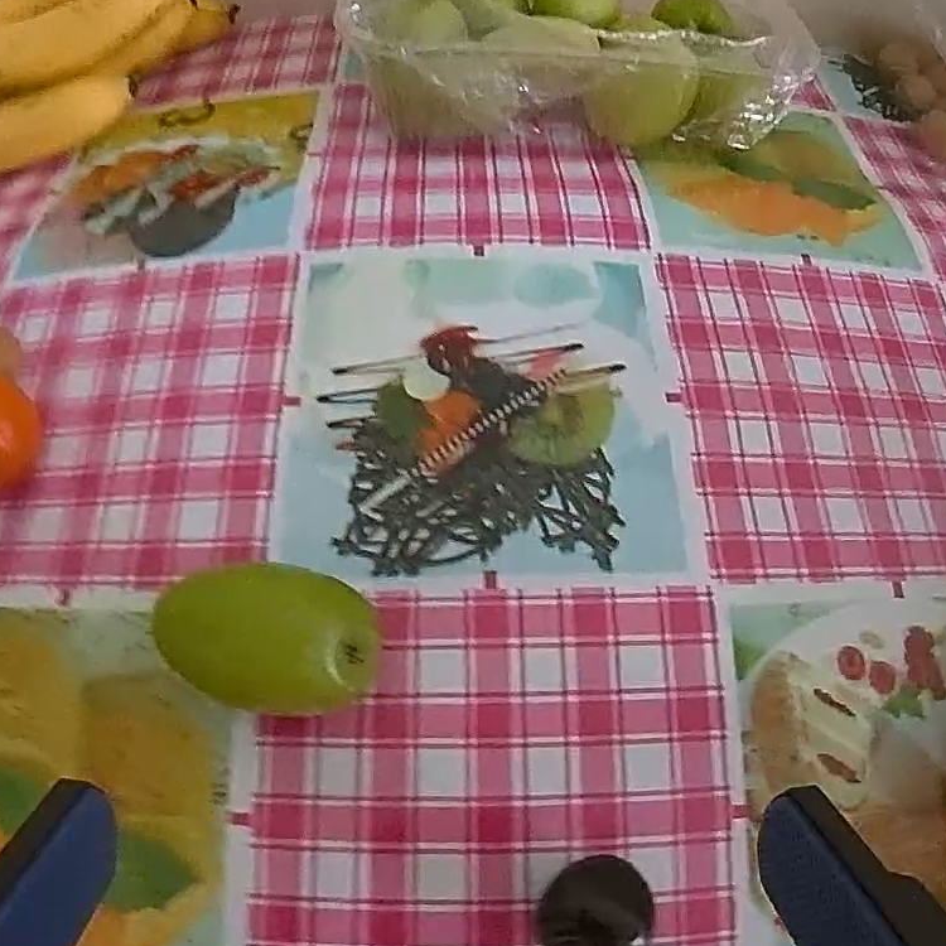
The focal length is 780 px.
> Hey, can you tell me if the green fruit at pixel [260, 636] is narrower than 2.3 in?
Yep
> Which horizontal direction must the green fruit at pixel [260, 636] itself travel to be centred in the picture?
Right
